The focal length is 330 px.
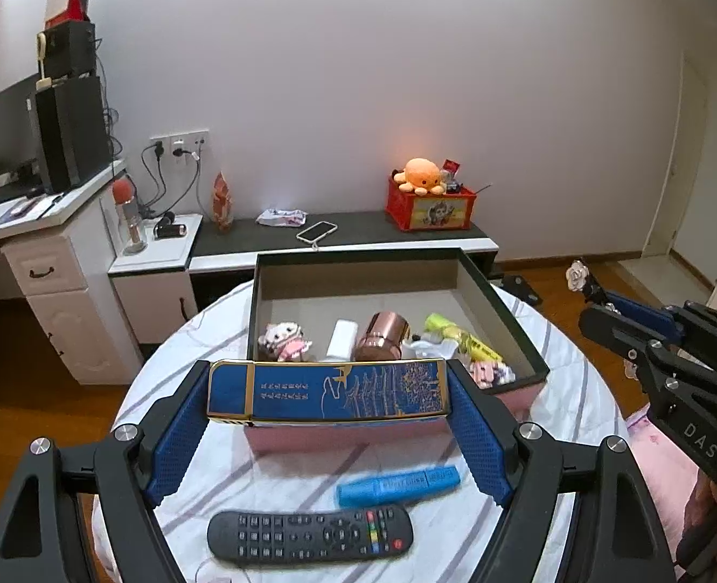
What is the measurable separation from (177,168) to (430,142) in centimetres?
106.5

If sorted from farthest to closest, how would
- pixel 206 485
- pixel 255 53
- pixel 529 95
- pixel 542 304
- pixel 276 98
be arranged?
1. pixel 542 304
2. pixel 529 95
3. pixel 276 98
4. pixel 255 53
5. pixel 206 485

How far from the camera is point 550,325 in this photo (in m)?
0.419

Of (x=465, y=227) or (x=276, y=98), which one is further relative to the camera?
(x=465, y=227)

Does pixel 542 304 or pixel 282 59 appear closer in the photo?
pixel 282 59

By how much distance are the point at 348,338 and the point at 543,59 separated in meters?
1.725

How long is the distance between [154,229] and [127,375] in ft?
1.842

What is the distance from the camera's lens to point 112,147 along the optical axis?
0.954 meters

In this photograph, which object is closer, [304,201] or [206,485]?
[206,485]

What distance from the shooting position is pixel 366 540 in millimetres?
195

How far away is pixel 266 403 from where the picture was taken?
0.097 m

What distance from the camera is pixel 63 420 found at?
816 mm

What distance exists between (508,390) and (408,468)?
0.369 feet

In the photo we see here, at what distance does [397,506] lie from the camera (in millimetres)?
221

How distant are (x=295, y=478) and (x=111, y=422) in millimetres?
1093

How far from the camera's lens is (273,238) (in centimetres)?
117.8

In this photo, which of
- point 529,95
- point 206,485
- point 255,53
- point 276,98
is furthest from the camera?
point 529,95

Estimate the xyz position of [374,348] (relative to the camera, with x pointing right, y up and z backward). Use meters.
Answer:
(0.015, -0.054, -0.314)

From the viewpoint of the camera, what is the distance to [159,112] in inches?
37.63

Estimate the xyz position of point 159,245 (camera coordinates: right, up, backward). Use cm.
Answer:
(-70.0, 15.7, -101.8)

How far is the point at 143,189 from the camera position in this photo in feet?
3.614

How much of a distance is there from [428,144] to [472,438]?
144.0 centimetres

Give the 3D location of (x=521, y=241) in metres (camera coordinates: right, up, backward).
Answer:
(0.977, 0.284, -1.794)
